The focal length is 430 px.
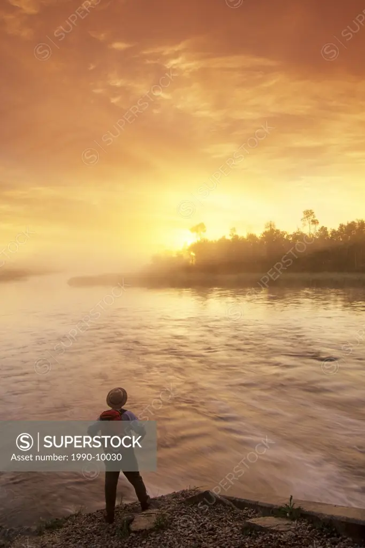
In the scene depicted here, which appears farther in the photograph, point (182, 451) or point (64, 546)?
point (182, 451)

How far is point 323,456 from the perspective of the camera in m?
11.8

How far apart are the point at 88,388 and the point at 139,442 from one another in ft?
25.5

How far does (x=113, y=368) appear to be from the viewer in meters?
24.8

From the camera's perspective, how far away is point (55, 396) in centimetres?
1895

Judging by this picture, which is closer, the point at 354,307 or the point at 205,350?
the point at 205,350

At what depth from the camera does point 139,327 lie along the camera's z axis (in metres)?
42.0

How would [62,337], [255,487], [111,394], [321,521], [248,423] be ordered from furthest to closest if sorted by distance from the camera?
[62,337], [248,423], [255,487], [111,394], [321,521]

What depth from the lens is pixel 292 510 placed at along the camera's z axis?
6828 mm

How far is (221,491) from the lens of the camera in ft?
28.6

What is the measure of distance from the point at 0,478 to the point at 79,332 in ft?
96.5

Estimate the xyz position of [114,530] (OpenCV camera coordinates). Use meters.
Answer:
(-1.14, 4.28, 7.19)

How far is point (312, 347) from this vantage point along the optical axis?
28.1 metres

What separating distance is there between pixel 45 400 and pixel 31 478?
8267 millimetres

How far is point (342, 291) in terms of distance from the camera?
77.6 meters

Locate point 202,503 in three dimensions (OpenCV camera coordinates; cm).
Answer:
(35, 413, 776)

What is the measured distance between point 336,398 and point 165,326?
26.1 m

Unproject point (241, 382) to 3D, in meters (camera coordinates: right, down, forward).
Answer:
(2.80, 5.17, 20.55)

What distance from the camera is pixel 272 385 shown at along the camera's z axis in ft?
64.5

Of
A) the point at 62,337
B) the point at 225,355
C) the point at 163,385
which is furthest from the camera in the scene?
the point at 62,337

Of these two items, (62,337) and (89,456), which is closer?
(89,456)

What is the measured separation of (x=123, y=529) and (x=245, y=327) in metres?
32.3

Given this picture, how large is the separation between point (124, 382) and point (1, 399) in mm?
5750
